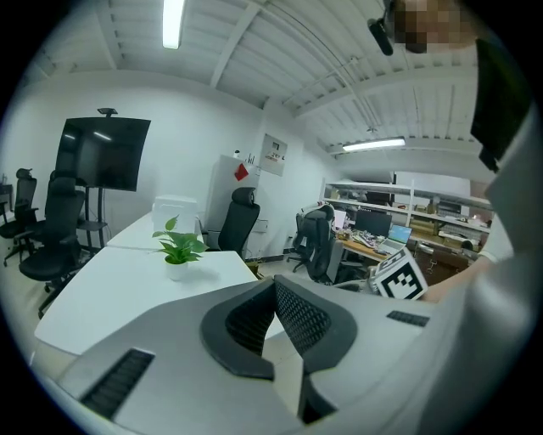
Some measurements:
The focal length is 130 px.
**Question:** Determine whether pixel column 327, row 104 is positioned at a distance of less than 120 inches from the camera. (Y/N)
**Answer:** Y.

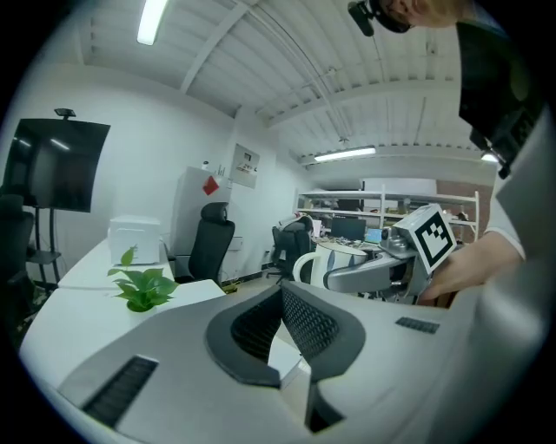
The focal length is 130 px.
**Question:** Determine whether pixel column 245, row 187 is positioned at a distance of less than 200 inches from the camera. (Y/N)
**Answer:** Y.

